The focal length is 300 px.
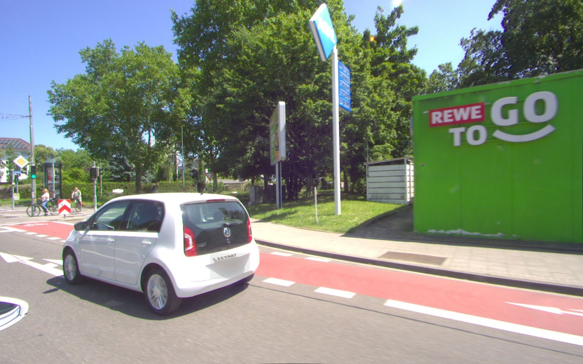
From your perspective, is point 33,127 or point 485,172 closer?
point 485,172

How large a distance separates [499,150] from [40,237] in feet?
46.1

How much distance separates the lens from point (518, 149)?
7.22 meters

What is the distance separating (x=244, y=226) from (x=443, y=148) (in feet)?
20.9

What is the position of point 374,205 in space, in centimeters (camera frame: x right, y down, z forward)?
(410, 85, 1482)

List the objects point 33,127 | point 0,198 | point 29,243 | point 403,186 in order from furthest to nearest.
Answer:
point 0,198 → point 33,127 → point 403,186 → point 29,243

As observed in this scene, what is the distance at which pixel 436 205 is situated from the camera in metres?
8.22

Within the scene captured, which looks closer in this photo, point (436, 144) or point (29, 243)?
point (436, 144)

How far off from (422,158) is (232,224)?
6293 millimetres

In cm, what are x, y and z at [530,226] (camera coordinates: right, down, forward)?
(571, 90, 712)

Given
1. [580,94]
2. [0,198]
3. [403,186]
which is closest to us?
[580,94]

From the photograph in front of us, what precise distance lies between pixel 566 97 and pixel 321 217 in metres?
7.68

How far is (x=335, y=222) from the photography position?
10.9 m

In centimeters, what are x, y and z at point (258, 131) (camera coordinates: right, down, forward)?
(-272, -442, 2435)

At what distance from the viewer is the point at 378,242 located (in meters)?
7.81

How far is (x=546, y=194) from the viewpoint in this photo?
6974 mm

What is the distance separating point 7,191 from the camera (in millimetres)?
43429

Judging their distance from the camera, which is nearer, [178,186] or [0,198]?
[0,198]

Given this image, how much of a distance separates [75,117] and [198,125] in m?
16.2

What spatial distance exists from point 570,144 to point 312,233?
6694 millimetres

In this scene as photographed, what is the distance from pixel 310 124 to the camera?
18856 mm

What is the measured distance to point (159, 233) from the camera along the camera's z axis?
3715 millimetres

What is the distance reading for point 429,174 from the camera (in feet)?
27.2
